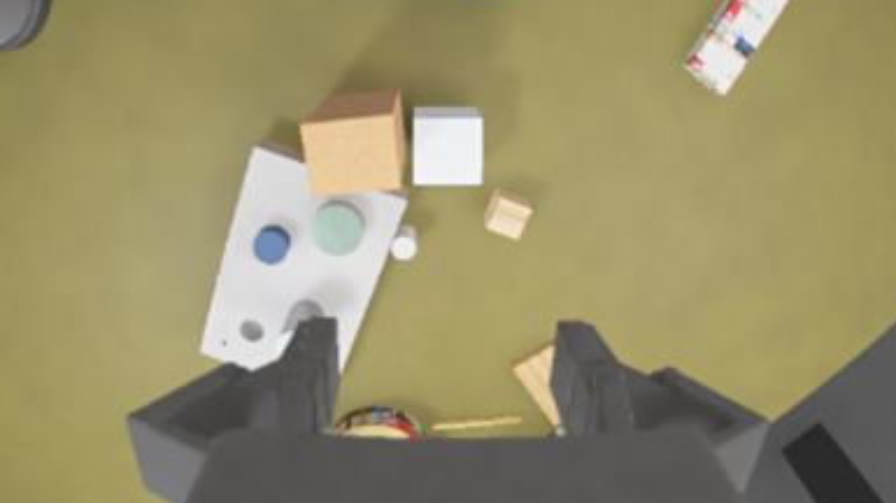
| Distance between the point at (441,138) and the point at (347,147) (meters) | 0.08 |
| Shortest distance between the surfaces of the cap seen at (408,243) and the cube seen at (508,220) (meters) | 0.05 |
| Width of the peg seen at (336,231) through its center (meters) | 0.04 |
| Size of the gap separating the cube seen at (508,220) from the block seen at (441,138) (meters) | 0.02 |
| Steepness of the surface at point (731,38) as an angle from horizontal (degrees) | 0 |
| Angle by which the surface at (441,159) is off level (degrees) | 0 |
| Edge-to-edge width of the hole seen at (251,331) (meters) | 0.02 |
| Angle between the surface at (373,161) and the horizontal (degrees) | 0 |
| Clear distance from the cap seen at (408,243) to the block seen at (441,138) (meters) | 0.04 |
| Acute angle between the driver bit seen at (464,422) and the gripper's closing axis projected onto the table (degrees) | 6 |
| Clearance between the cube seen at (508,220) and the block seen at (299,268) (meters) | 0.06 |
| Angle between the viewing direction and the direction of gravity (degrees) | 23 |
